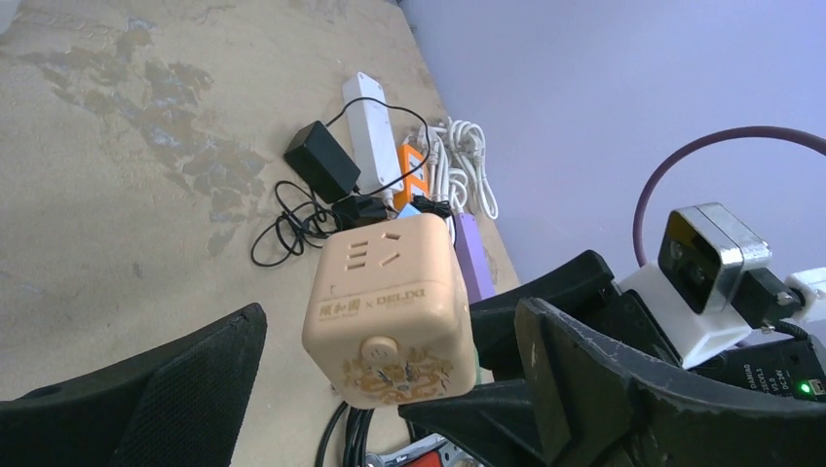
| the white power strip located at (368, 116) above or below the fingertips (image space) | above |
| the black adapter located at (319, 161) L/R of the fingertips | left |
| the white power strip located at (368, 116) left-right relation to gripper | left |
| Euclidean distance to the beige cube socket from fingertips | 1.9cm |
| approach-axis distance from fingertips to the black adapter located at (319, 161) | 24.8cm |
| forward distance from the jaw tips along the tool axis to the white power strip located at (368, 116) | 37.1cm |
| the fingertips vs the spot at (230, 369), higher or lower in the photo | higher |
